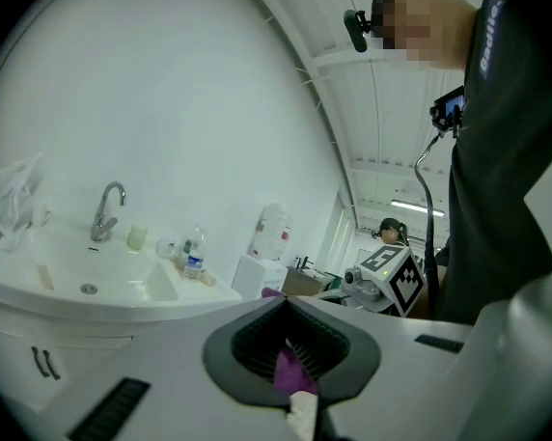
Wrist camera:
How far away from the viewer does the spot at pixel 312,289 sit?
153.8 cm.

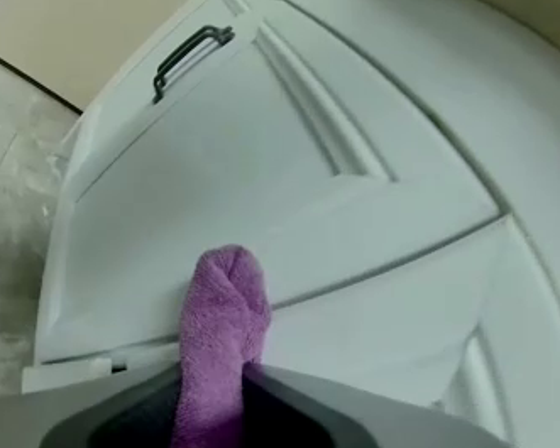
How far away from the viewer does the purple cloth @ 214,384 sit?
8.1 cm.

